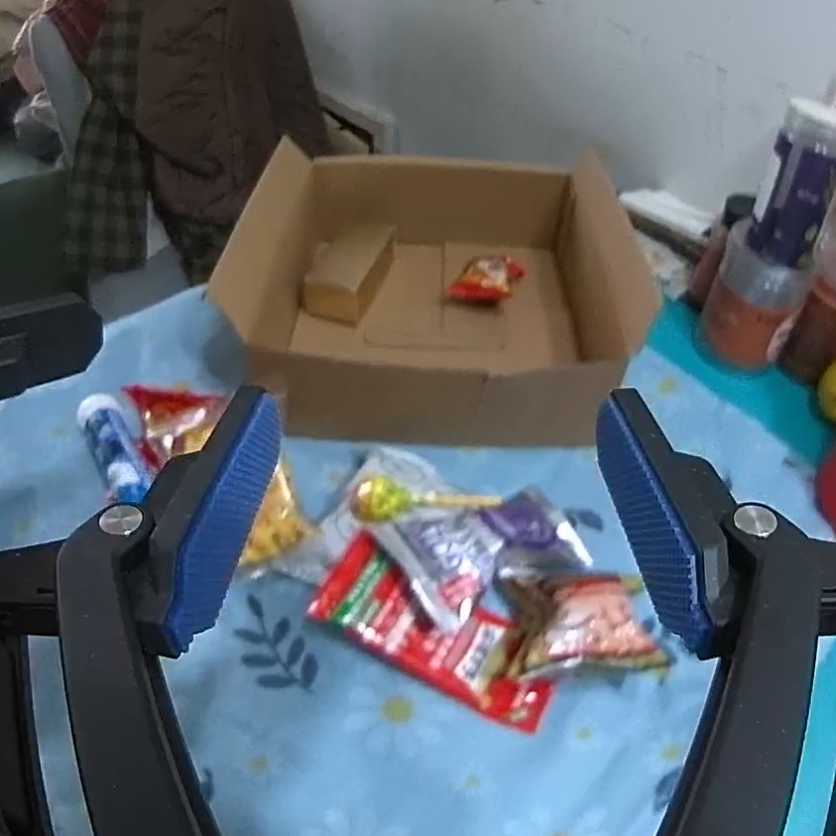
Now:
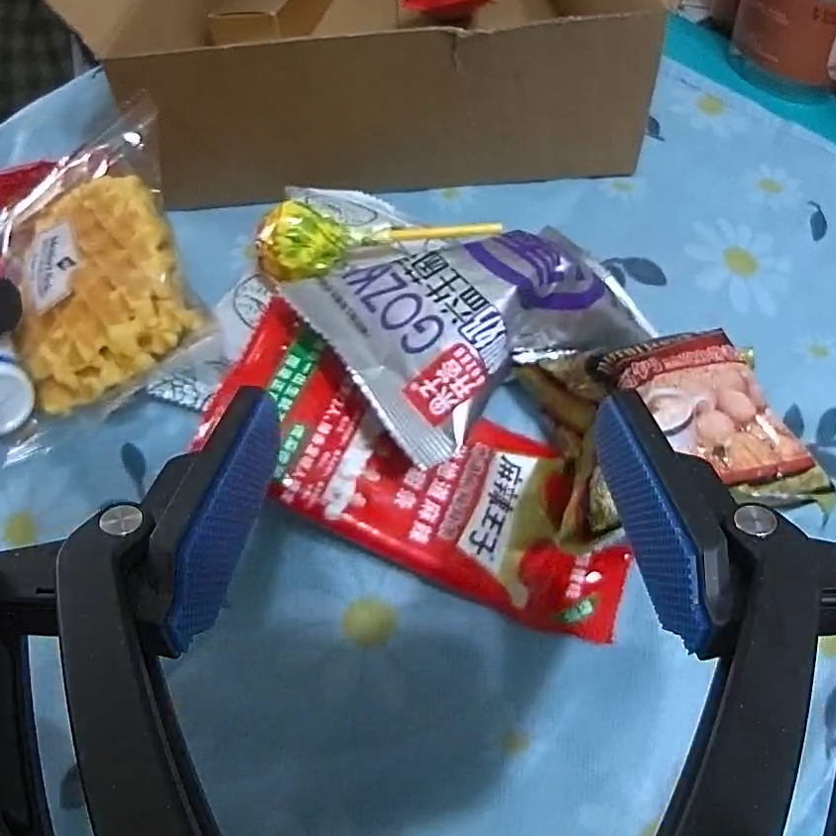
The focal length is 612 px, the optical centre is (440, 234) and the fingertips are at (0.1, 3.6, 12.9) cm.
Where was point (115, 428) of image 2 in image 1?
[255, 590]
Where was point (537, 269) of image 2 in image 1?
[517, 530]
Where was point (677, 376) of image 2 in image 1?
[584, 597]
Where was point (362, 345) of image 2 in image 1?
[416, 564]
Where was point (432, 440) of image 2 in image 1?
[450, 616]
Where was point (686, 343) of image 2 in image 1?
[594, 579]
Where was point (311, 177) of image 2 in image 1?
[377, 432]
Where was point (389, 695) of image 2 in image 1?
[405, 751]
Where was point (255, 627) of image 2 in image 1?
[333, 708]
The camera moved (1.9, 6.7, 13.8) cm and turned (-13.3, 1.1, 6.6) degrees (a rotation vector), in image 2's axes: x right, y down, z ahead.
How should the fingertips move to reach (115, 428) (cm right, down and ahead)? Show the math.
Match in image 1: (255, 590)
Lens distortion: too large to triangulate
Depth by eye: about 19.0 cm
Right of the camera: about -11.7 cm
Down from the camera: about 7.0 cm
Offset = (right, down, depth) - fingertips = (-11.7, 7.0, 19.0) - (0.1, 3.6, 12.9) = (-11.8, 3.4, 6.1) cm
Is that point where the fingertips would close? no
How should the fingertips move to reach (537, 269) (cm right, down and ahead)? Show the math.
Match in image 1: (517, 530)
Lens distortion: too large to triangulate
Depth by eye: about 17.8 cm
Right of the camera = (x - centre x) * depth / focal length = (537 - 440) * 17.8 / 612 = 2.8 cm
Down from the camera = (y - centre y) * depth / focal length = (269 - 234) * 17.8 / 612 = 1.0 cm
Offset = (right, down, depth) - fingertips = (2.8, 1.0, 17.8) - (0.1, 3.6, 12.9) = (2.7, -2.6, 4.9) cm
Is that point where the fingertips would close? no
